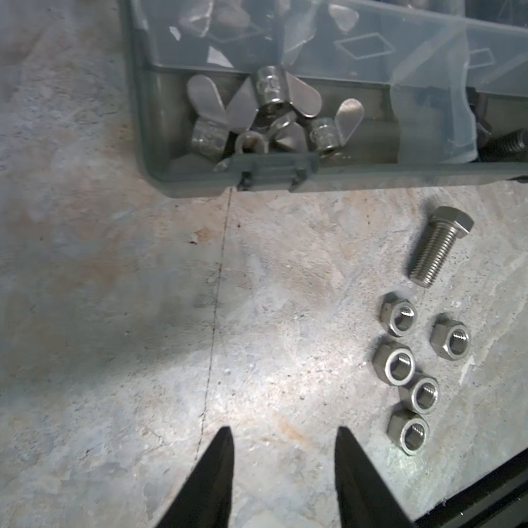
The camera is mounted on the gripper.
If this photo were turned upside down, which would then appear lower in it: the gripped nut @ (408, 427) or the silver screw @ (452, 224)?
The silver screw.

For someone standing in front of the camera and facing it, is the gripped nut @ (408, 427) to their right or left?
Left.

